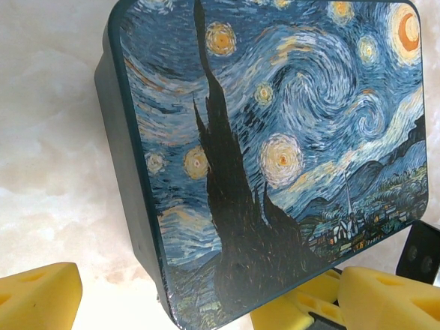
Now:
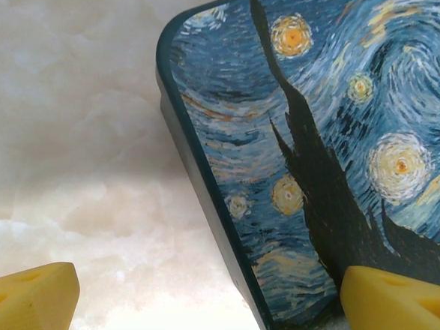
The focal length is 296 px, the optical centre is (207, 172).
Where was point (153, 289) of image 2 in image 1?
[82, 247]
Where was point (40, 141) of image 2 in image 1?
out of view
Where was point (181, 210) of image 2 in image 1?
[115, 173]
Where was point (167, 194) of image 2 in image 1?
[102, 157]
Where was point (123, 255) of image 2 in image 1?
[54, 213]
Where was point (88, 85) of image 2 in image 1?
[27, 41]
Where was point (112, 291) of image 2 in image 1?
[40, 248]
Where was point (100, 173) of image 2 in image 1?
[35, 130]
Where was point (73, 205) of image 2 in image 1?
[2, 160]
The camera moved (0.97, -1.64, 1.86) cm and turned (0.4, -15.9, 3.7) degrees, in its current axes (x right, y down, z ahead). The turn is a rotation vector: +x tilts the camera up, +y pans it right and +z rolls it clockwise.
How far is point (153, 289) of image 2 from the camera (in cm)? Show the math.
In image 1: (82, 247)
Lens distortion: small
Corrected for the turn = (82, 247) rotated by (-0.4, 15.9, -3.7) degrees = (175, 249)
Disparity in y = 249 - 289 = -40 px
Pixels from centre = 249 - 172 = 77 px
Depth = (focal length * move down - pixels from centre * move ahead) / disparity = (296 * (-1.64) - 77 * 1.86) / (-40) = (-485.44 - 143.22) / (-40) = -628.66 / (-40) = 15.7 cm
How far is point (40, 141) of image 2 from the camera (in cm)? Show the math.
In image 1: out of view, so can't triangulate
Estimated depth ~ 14.3 cm
